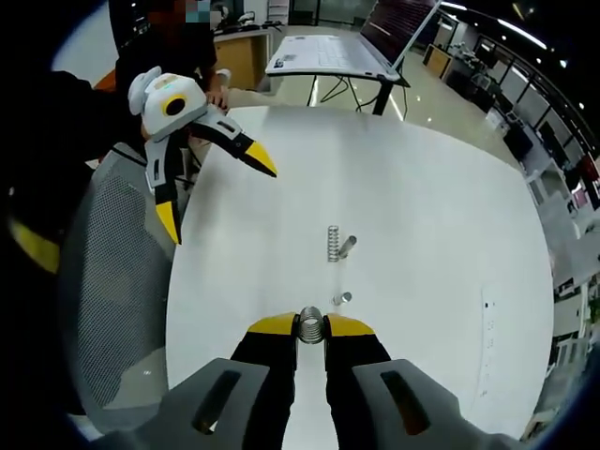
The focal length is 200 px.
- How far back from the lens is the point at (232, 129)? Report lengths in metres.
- It's 0.208 metres away.
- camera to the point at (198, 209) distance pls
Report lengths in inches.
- It's about 12.0 inches away.
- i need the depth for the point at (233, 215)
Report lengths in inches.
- That's 12.0 inches.
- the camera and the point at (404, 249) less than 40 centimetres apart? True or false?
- true
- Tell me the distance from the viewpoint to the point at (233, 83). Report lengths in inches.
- Maybe 61.4 inches.
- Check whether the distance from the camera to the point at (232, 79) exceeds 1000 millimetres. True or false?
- true
